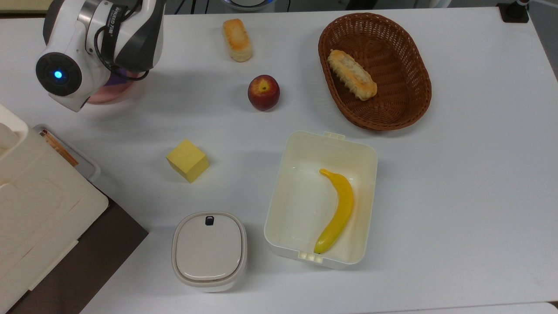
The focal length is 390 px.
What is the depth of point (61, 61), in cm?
60.5
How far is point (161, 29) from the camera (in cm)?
68.2
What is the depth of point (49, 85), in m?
0.618
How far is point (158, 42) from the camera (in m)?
0.674
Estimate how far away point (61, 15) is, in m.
0.618
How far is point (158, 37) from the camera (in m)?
0.672
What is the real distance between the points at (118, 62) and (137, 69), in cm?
3.2
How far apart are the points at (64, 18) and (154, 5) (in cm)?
14.1
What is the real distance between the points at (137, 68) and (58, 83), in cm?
12.6
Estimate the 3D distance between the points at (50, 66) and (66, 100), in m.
0.171
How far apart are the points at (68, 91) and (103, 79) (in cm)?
12.3
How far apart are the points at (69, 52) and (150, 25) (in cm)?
13.5
